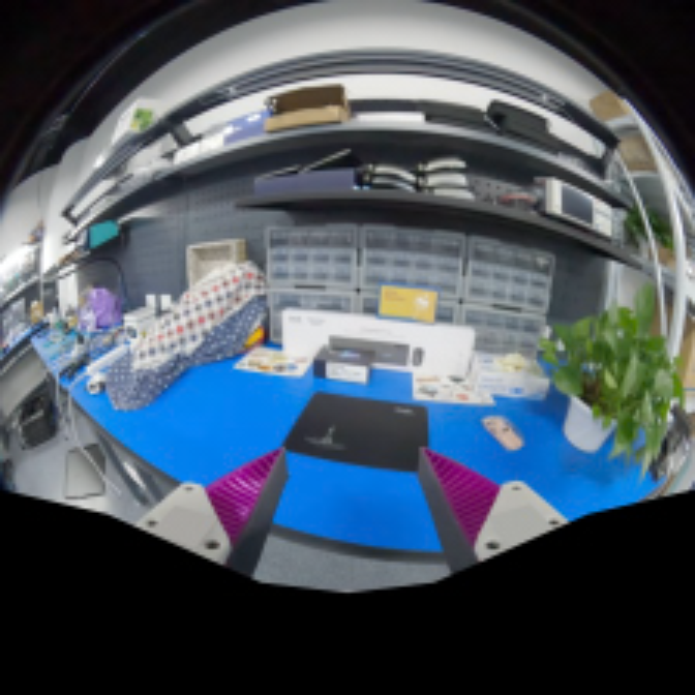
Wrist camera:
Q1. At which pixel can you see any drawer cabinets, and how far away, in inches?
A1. x=420, y=274, 27.6 inches

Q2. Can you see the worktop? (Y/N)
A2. Y.

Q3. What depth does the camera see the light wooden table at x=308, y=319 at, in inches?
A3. I can't find the light wooden table in this picture.

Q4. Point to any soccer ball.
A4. I'd need a view that shows the soccer ball, and this one doesn't.

